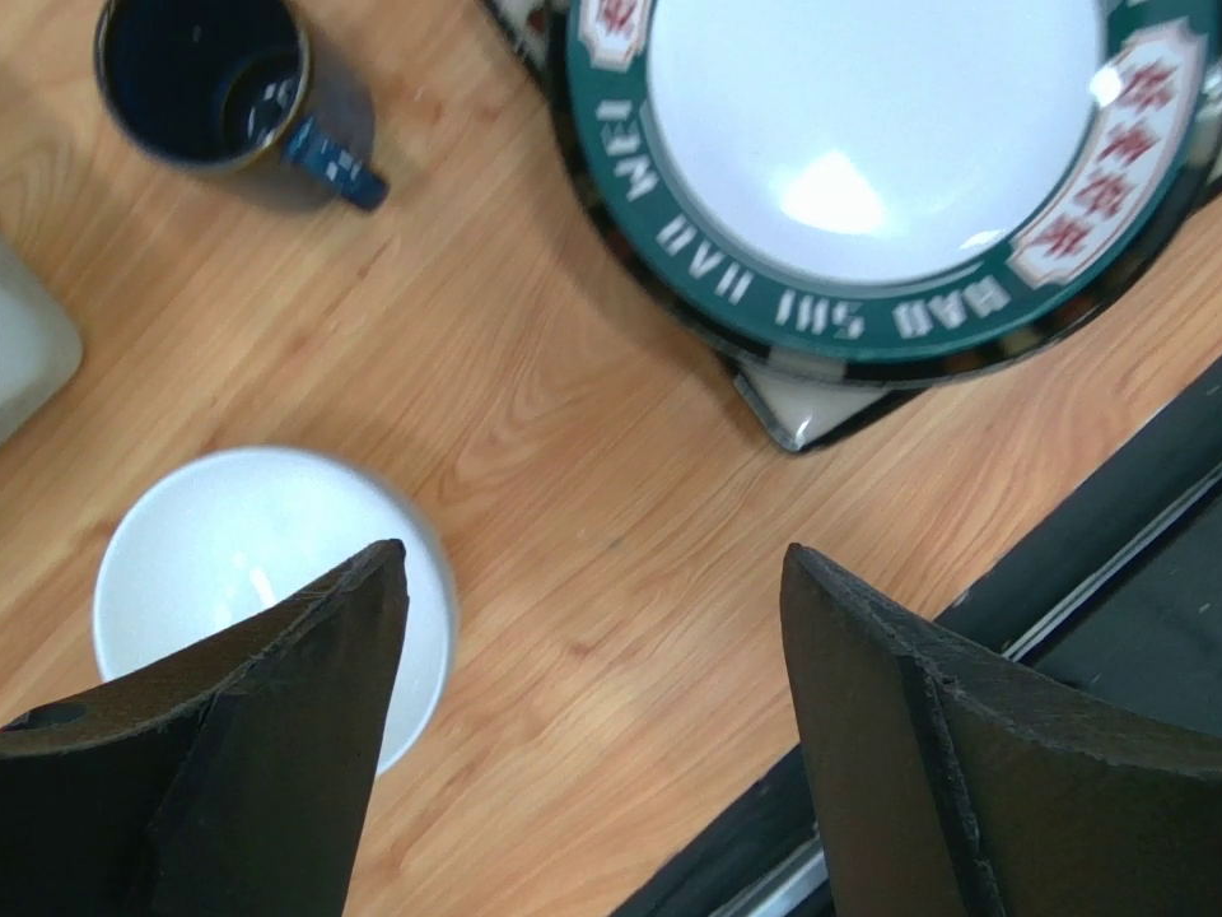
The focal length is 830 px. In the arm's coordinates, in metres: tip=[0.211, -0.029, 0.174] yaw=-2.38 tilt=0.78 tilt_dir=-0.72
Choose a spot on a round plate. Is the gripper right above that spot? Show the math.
Round plate: pixel (881, 134)
Where the gripper would land: (637, 473)
Gap right in the picture ≈ 0.081 m
Gap up in the picture ≈ 0.119 m
Picture right, in the arm's axes = (cos(yaw), sin(yaw)) = (cos(-2.38), sin(-2.38)) = (-0.724, -0.690)
Picture up, in the arm's axes = (-sin(yaw), cos(yaw)) = (0.690, -0.724)
Move = gap right · picture right + gap up · picture up = 0.081 · (-0.724, -0.690) + 0.119 · (0.690, -0.724) = (0.023, -0.142) m
New position = tip + move = (0.211, -0.029) + (0.023, -0.142) = (0.234, -0.171) m
Distance to move = √(0.023² + (-0.142)²) = 0.144 m
Lined up (within 0.02 m)? 0.144 ≥ 0.02, so no
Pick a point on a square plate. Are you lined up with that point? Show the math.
Square plate: pixel (814, 401)
Where the gripper would land: (637, 473)
Gap right in the picture ≈ 0.063 m
Gap up in the picture ≈ 0.028 m
Picture right, in the arm's axes = (cos(yaw), sin(yaw)) = (cos(-2.38), sin(-2.38)) = (-0.724, -0.690)
Picture up, in the arm's axes = (-sin(yaw), cos(yaw)) = (0.690, -0.724)
Move = gap right · picture right + gap up · picture up = 0.063 · (-0.724, -0.690) + 0.028 · (0.690, -0.724) = (-0.026, -0.064) m
New position = tip + move = (0.211, -0.029) + (-0.026, -0.064) = (0.185, -0.093) m
Distance to move = √((-0.026)² + (-0.064)²) = 0.069 m
Lined up (within 0.02 m)? 0.069 ≥ 0.02, so no
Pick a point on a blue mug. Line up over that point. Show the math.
Blue mug: pixel (220, 77)
Where the gripper would land: (637, 473)
Gap right in the picture ≈ -0.146 m
Gap up in the picture ≈ 0.139 m
Picture right, in the arm's axes = (cos(yaw), sin(yaw)) = (cos(-2.38), sin(-2.38)) = (-0.724, -0.690)
Picture up, in the arm's axes = (-sin(yaw), cos(yaw)) = (0.690, -0.724)
Move = gap right · picture right + gap up · picture up = -0.146 · (-0.724, -0.690) + 0.139 · (0.690, -0.724) = (0.202, 0.000) m
New position = tip + move = (0.211, -0.029) + (0.202, 0.000) = (0.413, -0.029) m
Distance to move = √(0.202² + 0.000²) = 0.202 m
Lined up before moving (within 0.02 m)? 0.202 ≥ 0.02, so no
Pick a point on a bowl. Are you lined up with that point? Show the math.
Bowl: pixel (259, 573)
Where the gripper would land: (637, 473)
Gap right in the picture ≈ -0.143 m
Gap up in the picture ≈ -0.039 m
Picture right, in the arm's axes = (cos(yaw), sin(yaw)) = (cos(-2.38), sin(-2.38)) = (-0.724, -0.690)
Picture up, in the arm's axes = (-sin(yaw), cos(yaw)) = (0.690, -0.724)
Move = gap right · picture right + gap up · picture up = -0.143 · (-0.724, -0.690) + (-0.039) · (0.690, -0.724) = (0.077, 0.127) m
New position = tip + move = (0.211, -0.029) + (0.077, 0.127) = (0.288, 0.098) m
Distance to move = √(0.077² + 0.127²) = 0.149 m
Lined up (within 0.02 m)? 0.149 ≥ 0.02, so no
